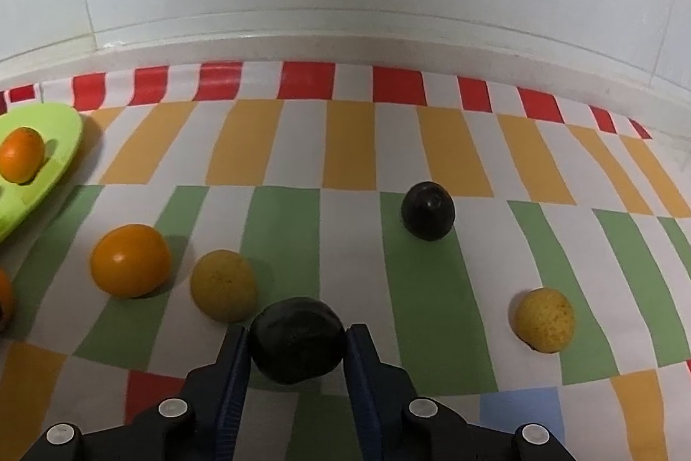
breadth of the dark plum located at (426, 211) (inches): 1.1
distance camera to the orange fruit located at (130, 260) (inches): 5.8
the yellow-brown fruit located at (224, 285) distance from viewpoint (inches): 5.7
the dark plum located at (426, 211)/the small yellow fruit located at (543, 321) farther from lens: dark plum
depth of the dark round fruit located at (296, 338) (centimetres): 10.9
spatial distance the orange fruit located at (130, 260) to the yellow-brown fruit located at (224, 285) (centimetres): 4.2
